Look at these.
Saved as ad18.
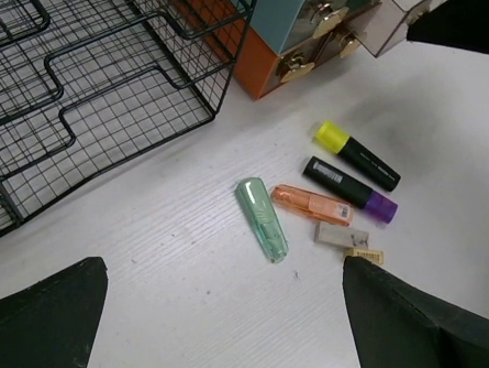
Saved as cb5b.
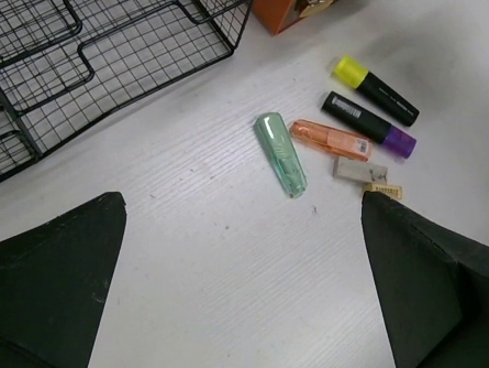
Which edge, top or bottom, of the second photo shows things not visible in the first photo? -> bottom
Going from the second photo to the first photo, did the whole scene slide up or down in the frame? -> down
